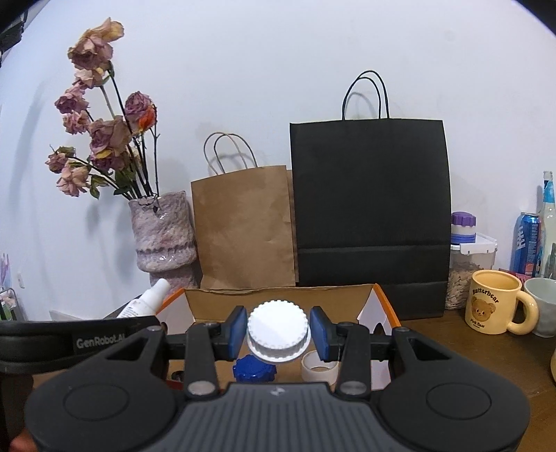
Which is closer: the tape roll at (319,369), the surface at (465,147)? the tape roll at (319,369)
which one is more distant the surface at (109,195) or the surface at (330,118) the surface at (109,195)
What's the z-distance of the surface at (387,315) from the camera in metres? 0.291 m
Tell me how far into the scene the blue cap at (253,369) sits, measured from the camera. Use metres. 0.289 m
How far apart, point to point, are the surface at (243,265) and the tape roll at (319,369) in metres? 0.257 m
